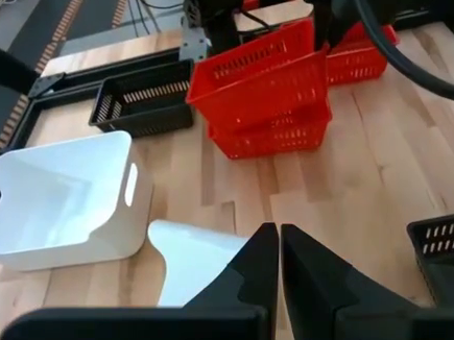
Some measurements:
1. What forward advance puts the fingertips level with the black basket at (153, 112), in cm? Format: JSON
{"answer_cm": 38.0}
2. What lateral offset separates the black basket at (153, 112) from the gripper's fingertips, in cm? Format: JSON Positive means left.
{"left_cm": 14.4}
